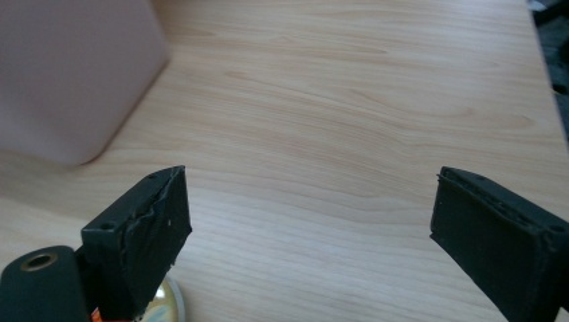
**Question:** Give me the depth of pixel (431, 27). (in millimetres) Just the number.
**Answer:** 295

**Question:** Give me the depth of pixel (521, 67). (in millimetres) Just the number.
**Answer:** 258

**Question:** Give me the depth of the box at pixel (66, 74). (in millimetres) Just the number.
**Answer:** 190

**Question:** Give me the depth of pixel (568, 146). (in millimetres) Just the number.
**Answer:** 214

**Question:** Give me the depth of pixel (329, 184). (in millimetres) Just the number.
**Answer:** 209

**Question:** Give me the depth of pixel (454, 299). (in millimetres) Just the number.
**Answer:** 167

